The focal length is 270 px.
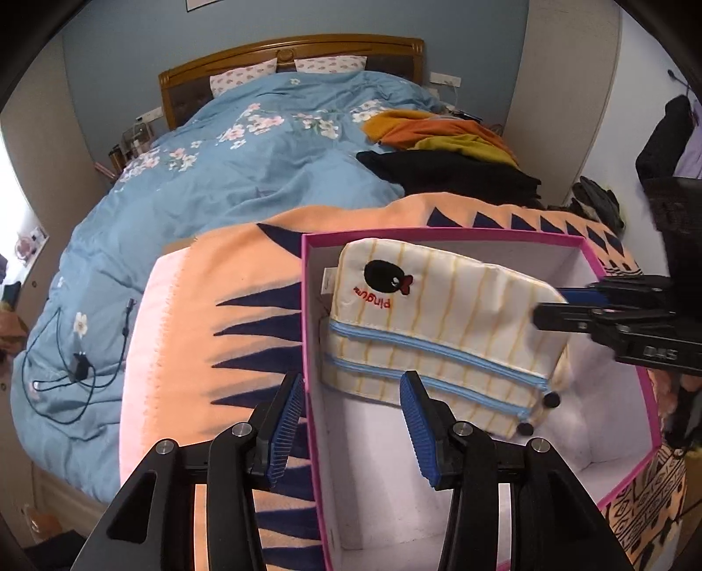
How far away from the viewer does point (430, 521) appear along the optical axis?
17.0 centimetres

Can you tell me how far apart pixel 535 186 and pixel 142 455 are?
104.1 cm

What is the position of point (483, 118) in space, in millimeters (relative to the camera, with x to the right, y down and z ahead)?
(1083, -1579, 1628)

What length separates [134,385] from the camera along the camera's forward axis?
0.746 ft

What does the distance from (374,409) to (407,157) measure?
0.655 metres

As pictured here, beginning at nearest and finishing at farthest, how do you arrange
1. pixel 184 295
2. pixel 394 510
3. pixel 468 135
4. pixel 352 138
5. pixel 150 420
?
pixel 394 510 < pixel 150 420 < pixel 184 295 < pixel 468 135 < pixel 352 138

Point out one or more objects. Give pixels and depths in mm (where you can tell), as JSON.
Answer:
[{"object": "blue floral duvet", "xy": [246, 167], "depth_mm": 593}, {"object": "orange blanket", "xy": [228, 308], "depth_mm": 284}, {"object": "cream striped pouch", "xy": [439, 316], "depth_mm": 182}, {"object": "dark cable", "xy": [79, 369]}, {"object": "pink-rimmed box", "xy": [439, 233], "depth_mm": 199}]

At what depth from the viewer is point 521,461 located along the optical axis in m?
0.063

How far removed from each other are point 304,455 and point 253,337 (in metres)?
0.128

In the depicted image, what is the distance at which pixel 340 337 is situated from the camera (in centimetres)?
20.7

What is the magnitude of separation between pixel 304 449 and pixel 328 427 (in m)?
0.029

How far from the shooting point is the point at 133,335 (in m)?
0.263

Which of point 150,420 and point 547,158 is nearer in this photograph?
point 150,420

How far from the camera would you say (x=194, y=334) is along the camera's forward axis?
265 millimetres

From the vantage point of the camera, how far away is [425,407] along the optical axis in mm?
91

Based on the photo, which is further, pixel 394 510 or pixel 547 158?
pixel 547 158

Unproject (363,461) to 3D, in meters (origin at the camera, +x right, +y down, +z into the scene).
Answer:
(0.009, 0.127, 0.200)

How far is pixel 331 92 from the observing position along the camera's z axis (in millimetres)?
1012
